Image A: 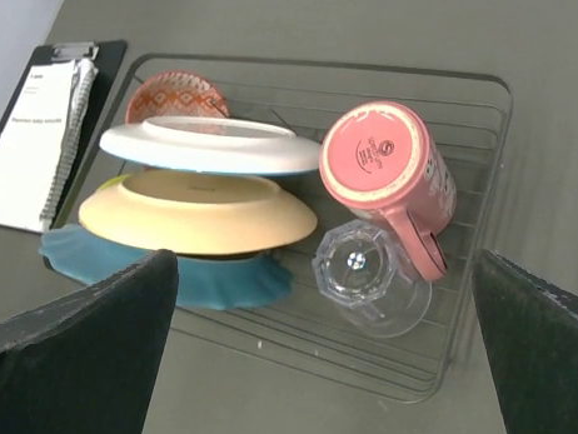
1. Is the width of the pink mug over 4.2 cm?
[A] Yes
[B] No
[A] Yes
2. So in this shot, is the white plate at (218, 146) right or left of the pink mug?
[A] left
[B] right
[A] left
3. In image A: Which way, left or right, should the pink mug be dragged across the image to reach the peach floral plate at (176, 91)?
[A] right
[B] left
[B] left
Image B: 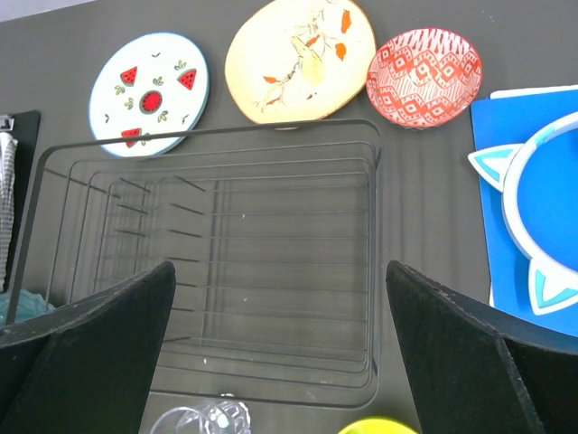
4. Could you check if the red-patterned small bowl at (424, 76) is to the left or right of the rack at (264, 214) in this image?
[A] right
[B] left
[A] right
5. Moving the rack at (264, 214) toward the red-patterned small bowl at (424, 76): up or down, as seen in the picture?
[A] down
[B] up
[B] up
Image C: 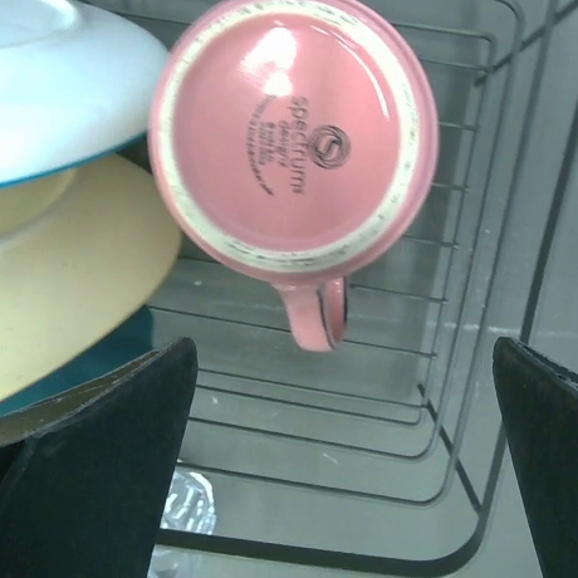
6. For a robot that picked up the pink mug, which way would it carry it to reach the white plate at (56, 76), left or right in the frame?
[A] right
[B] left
[B] left
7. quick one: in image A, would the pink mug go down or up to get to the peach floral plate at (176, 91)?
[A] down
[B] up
[B] up
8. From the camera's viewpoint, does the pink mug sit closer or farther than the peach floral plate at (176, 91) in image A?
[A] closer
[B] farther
[A] closer
